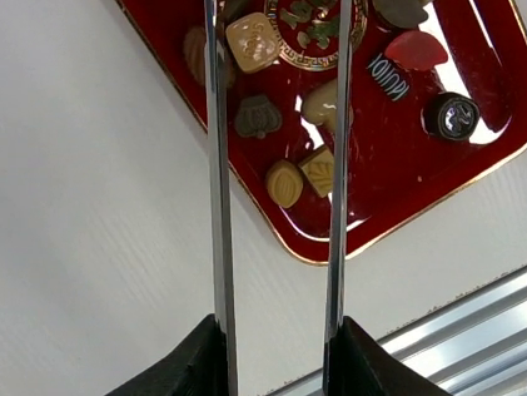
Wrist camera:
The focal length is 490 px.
Question: In the actual world, the tan square at (253, 41) is how far from the chocolate at (397, 4)? Roughly is fine.
Answer: 0.08 metres

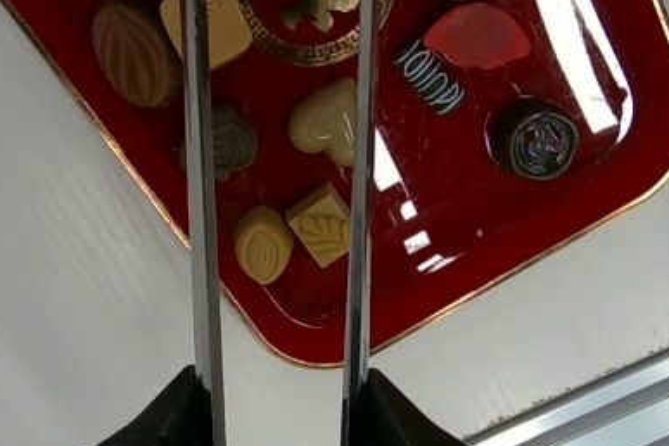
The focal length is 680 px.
Question: In the actual world, the tan square at (318, 220) is how far from the chocolate at (533, 137)? Roughly is fine.
Answer: 0.08 metres

